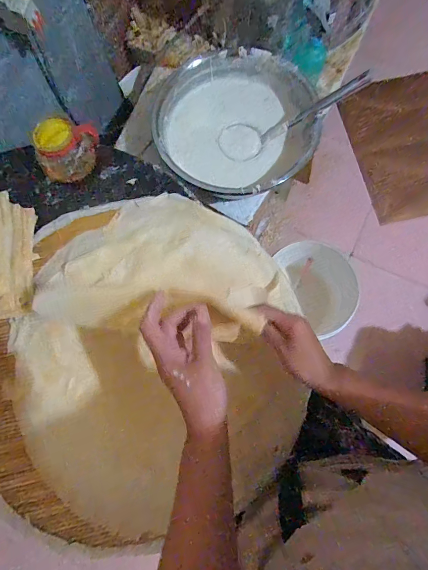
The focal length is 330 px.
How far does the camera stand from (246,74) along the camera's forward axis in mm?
825

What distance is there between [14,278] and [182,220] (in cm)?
28.9

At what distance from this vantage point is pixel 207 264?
57.0 centimetres

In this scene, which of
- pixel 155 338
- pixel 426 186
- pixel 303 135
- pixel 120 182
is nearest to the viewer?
pixel 155 338

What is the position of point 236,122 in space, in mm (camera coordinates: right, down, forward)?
(57, -416, 836)

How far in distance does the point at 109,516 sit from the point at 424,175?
5.891 feet

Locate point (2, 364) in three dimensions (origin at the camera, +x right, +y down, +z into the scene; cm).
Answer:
(-33.9, 12.8, 52.3)

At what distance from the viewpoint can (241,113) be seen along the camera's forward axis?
2.744ft

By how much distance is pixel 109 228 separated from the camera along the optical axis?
568 mm

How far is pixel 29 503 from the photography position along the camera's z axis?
48.2cm

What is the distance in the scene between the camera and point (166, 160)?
759 millimetres

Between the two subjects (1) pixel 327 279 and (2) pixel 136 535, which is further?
(1) pixel 327 279

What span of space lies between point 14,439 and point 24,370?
103mm

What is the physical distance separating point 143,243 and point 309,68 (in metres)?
0.59

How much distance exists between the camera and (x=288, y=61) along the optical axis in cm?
78.3

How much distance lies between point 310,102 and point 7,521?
39.26 inches

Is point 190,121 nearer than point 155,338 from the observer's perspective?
No

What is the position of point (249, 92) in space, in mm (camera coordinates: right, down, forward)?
(91, -492, 832)

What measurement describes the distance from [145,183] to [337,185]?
1130 mm

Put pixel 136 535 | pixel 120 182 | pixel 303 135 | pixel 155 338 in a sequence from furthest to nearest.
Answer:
pixel 303 135 → pixel 120 182 → pixel 136 535 → pixel 155 338

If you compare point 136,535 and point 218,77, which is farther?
point 218,77

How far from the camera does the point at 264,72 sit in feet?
2.68

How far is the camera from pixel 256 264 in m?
0.56
